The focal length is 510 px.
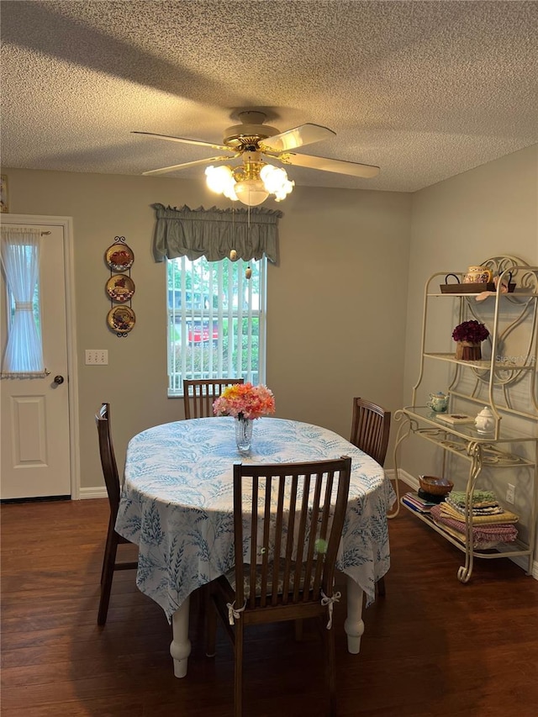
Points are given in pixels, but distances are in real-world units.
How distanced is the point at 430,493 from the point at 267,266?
2.05 meters

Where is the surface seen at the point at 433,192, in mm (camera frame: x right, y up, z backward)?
(1264, 1280, -3943)

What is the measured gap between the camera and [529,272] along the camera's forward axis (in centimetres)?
293

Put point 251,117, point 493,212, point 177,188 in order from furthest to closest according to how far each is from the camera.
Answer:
1. point 177,188
2. point 493,212
3. point 251,117

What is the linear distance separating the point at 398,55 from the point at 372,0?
39 cm

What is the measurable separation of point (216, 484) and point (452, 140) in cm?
226

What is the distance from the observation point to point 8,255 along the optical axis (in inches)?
143

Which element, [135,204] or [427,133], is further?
[135,204]

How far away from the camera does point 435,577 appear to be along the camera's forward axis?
9.58 ft

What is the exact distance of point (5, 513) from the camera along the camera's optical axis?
12.0ft

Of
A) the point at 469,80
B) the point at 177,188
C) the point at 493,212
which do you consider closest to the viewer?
the point at 469,80

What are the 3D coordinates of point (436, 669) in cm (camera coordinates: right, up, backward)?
(71, -132, -218)

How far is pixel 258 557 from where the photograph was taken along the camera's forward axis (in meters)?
1.97

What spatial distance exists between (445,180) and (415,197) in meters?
0.45

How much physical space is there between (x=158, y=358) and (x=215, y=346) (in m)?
0.45

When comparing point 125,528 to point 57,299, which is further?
point 57,299

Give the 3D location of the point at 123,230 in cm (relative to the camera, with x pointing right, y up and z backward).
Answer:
(-108, 95, -381)

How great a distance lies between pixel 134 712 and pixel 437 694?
3.87ft

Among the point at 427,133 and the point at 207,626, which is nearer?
the point at 207,626

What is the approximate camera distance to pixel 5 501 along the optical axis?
3.85m

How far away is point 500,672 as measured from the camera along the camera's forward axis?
85.7 inches

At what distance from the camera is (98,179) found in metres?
3.74

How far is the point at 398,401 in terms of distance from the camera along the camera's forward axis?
14.4 ft
